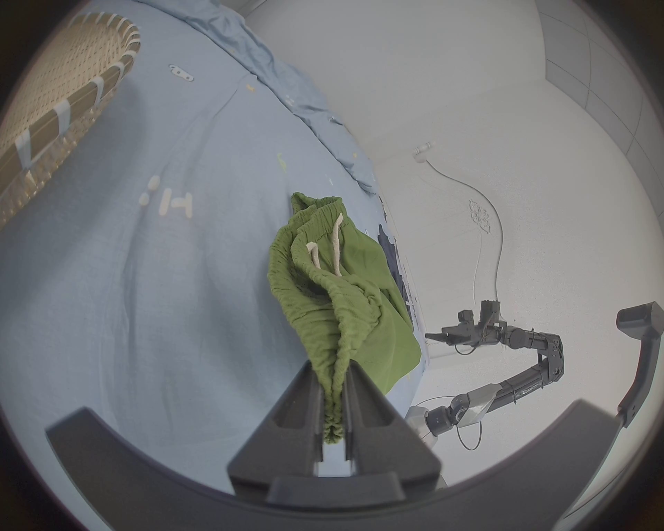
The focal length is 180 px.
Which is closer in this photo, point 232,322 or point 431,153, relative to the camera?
point 232,322

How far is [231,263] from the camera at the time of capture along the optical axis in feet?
0.517

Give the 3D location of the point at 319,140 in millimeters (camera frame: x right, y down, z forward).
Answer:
(-44, -432, 542)

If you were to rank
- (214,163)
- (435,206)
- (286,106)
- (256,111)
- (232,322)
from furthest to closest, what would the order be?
(435,206) > (286,106) > (256,111) > (214,163) > (232,322)

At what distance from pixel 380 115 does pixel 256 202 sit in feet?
5.937

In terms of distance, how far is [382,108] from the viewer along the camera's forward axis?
1267 mm

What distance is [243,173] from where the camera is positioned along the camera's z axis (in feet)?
0.667

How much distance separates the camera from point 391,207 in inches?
46.59

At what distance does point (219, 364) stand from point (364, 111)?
191.0 centimetres

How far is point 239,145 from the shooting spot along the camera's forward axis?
8.22 inches

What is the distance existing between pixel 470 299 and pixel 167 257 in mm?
1105

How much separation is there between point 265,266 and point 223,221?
66 millimetres

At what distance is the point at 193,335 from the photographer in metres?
0.108

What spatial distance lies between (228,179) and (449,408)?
752 millimetres

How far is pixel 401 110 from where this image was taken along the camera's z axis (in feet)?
4.206

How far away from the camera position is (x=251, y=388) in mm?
129

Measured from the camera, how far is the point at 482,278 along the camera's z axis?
77.3 cm

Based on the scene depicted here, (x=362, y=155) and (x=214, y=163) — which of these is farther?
(x=362, y=155)

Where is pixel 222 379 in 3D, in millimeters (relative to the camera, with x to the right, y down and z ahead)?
(-86, 89, 113)

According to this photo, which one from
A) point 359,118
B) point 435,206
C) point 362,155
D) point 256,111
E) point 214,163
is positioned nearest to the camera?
point 214,163

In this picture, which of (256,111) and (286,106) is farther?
(286,106)

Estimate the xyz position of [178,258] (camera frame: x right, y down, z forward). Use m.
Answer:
(-0.121, -0.006, 0.115)

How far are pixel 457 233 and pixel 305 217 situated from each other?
104.3cm
